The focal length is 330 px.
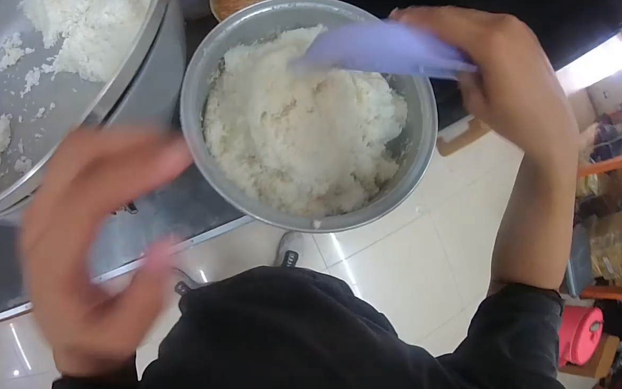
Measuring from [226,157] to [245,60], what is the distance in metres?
0.147

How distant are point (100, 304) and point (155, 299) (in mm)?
26

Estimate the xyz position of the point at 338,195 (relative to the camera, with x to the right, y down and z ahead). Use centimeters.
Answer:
(4.0, 0.1, 48.2)

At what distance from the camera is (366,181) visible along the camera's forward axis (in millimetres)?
504

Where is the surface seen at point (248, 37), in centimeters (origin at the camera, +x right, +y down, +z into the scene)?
(-9.8, -25.8, 48.5)

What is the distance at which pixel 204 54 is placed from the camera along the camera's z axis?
402mm

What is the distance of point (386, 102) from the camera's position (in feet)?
1.534

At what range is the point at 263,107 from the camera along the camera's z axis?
0.400 m

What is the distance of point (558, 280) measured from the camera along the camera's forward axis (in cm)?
26.1

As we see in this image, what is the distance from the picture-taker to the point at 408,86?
0.480 m

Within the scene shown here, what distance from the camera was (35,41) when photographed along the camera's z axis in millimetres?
383

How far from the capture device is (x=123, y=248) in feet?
1.861

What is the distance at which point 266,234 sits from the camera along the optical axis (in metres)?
1.658

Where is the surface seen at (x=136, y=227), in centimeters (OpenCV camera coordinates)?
(-33.8, 6.9, 56.8)
